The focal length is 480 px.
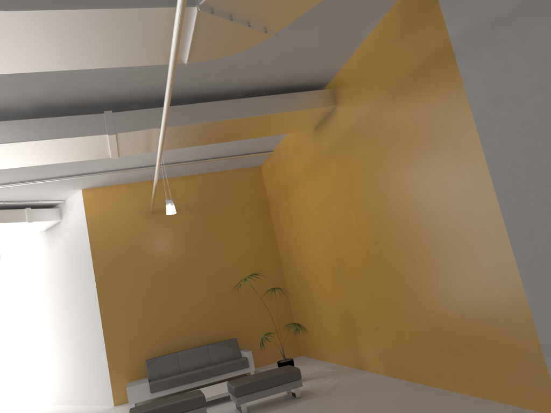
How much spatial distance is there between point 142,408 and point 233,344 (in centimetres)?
365

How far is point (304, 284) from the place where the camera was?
981 cm

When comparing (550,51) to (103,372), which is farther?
(103,372)

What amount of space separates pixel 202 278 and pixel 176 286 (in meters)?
0.59

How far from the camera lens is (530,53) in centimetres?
428

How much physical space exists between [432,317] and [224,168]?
6460 millimetres

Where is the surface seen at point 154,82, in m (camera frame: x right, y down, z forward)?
(-1.56, -1.61, 6.15)

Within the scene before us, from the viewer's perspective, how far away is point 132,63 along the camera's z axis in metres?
4.82

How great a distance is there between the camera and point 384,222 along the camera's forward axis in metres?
6.48

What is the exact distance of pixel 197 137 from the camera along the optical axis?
7199mm

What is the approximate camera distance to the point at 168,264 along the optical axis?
10354 millimetres

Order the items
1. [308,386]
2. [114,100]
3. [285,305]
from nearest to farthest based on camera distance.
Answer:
[114,100]
[308,386]
[285,305]

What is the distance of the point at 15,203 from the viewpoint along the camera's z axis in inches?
396

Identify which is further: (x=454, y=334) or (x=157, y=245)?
(x=157, y=245)

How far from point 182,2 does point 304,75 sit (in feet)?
12.0

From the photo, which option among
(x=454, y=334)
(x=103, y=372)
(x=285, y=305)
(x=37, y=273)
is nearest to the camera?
(x=454, y=334)

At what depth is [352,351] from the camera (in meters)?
8.10

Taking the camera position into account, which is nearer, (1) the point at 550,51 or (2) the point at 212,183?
(1) the point at 550,51

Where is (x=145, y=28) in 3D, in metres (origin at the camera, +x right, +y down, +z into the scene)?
(-1.17, -1.60, 4.27)

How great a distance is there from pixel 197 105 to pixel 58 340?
754cm

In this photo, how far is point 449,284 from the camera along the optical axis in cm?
536

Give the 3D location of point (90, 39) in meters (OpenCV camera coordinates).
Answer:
(-1.65, -1.49, 4.26)

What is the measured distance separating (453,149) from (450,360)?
2466 millimetres
